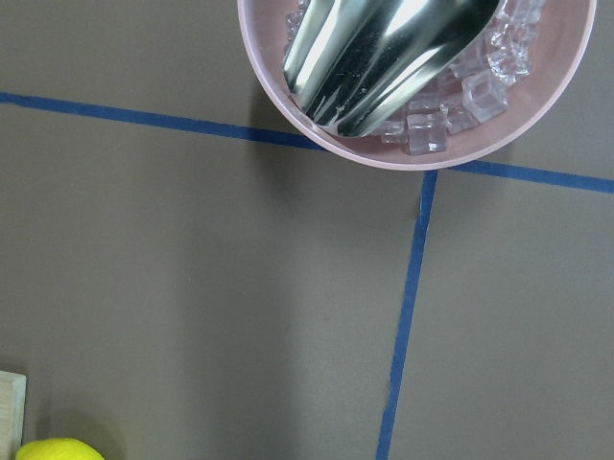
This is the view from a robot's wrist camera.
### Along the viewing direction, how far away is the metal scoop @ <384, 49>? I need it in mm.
273

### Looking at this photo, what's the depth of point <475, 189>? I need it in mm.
347

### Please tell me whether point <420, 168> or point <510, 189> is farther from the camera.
point <510, 189>

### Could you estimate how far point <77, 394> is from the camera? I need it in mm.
381

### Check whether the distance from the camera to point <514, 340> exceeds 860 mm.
Nope.

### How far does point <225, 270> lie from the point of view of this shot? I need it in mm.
365

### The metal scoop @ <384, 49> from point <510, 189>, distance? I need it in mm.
155

